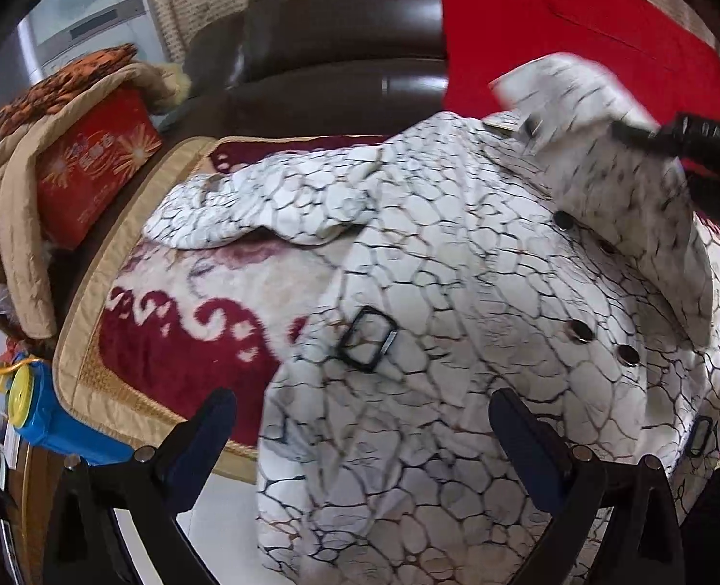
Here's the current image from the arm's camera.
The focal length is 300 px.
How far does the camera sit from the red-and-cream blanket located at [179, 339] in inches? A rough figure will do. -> 10 in
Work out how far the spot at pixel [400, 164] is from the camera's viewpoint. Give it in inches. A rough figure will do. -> 11 in
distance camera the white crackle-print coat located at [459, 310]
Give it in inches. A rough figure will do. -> 8 in
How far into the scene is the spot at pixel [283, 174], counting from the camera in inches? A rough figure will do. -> 10 in
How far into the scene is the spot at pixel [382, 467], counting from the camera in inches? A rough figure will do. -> 6 in
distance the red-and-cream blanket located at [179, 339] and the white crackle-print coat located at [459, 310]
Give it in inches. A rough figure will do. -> 10 in
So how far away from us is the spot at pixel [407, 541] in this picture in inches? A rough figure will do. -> 6 in
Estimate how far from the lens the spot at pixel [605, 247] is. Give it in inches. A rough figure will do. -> 9 in
